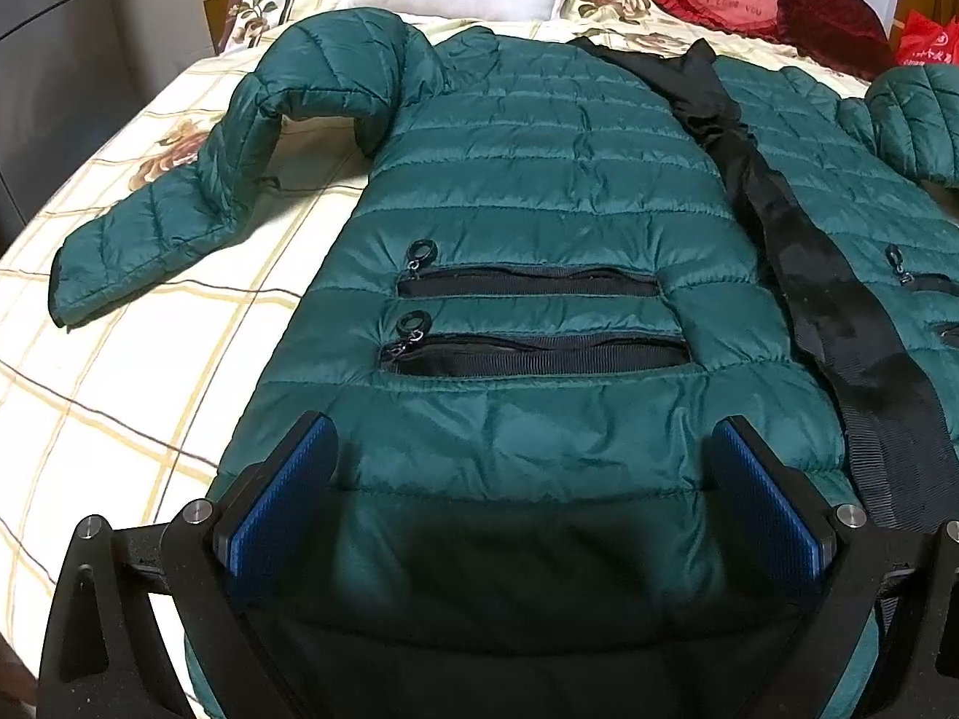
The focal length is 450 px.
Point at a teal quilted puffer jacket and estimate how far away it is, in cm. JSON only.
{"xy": [538, 306], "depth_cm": 17.0}
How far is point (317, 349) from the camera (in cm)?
15.6
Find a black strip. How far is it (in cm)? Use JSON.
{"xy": [470, 280], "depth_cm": 18.2}
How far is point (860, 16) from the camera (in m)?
0.794
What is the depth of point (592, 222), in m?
0.205
